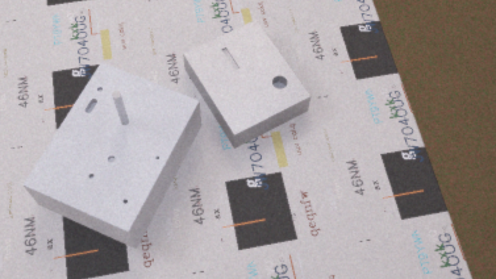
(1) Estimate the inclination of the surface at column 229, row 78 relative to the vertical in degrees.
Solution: around 90°
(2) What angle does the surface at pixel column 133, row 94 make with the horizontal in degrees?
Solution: around 0°
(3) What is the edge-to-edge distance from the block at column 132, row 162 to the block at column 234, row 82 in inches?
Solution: around 0.8 inches
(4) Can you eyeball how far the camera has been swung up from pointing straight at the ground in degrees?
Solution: around 26°
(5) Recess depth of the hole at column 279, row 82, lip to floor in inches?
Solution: around 0.6 inches
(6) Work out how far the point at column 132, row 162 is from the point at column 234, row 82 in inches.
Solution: around 6.5 inches
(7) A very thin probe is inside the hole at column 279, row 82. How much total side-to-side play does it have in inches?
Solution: around 0.7 inches
